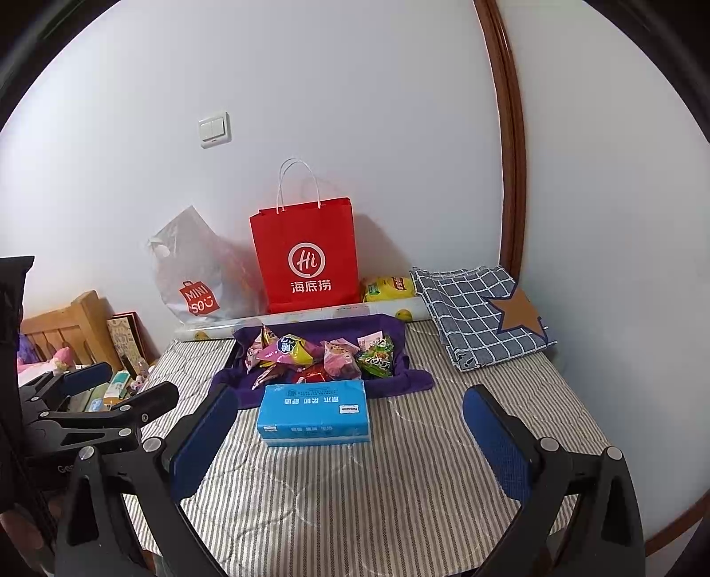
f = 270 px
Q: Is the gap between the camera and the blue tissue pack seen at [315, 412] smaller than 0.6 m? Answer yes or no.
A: yes
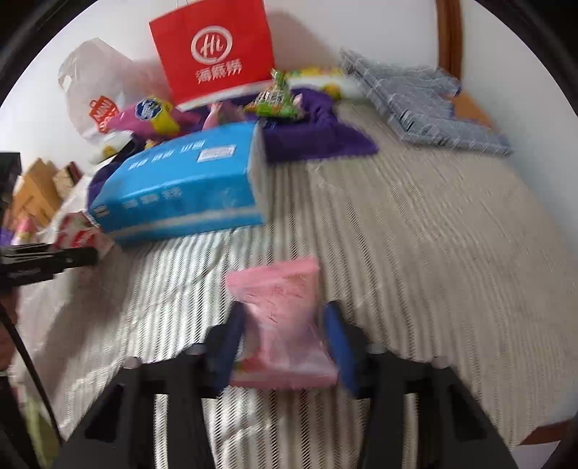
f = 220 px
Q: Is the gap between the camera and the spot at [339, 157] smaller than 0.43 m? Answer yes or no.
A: yes
